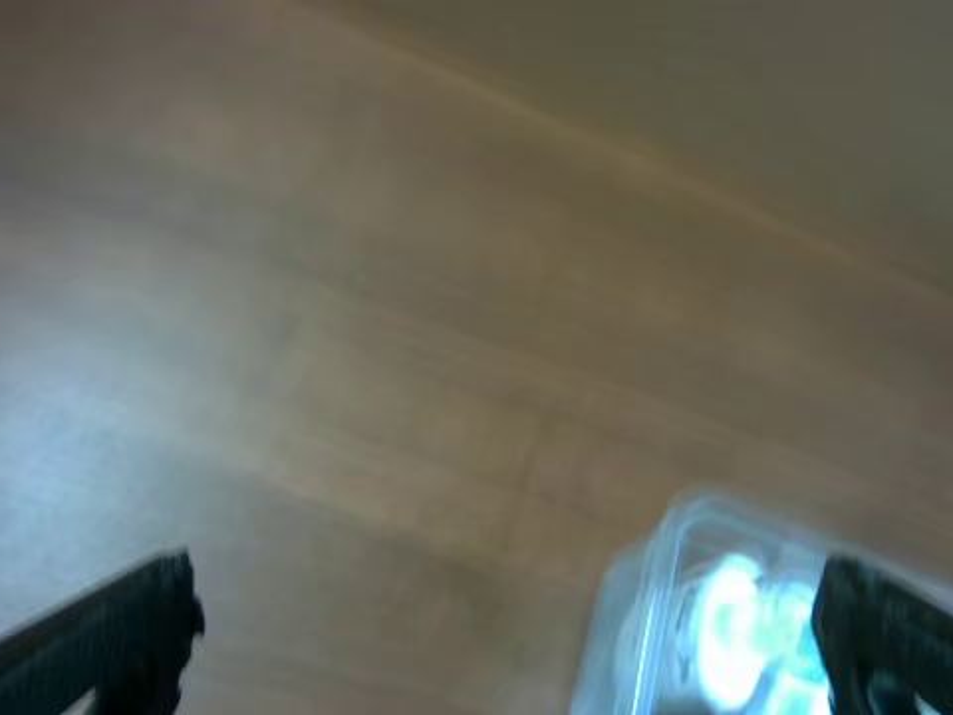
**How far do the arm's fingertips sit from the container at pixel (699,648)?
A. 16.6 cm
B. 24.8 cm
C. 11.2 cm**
B

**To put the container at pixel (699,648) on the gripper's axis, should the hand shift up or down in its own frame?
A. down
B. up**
A

